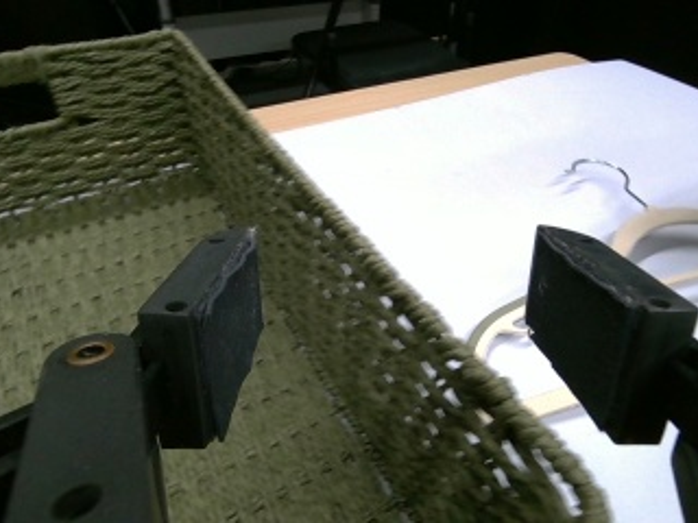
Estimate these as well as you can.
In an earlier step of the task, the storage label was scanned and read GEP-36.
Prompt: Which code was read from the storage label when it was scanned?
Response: GEP-36

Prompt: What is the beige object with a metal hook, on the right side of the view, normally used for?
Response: It is normally used for hanging up clothes.

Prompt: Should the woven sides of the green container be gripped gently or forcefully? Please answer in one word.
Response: Gently

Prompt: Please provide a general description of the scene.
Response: A green woven basket occupies the left and centre of the view, beside a white surface on which a beige item with a metal hook is lying. Two dark gripper fingers extend into the foreground, one on each side of the basket's edge. The background is mostly dark.

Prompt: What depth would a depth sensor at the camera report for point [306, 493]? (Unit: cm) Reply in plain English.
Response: Somewhere near 21.9 centimetres.

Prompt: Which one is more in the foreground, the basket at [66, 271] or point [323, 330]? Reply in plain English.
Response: Point [323, 330] is nearer.

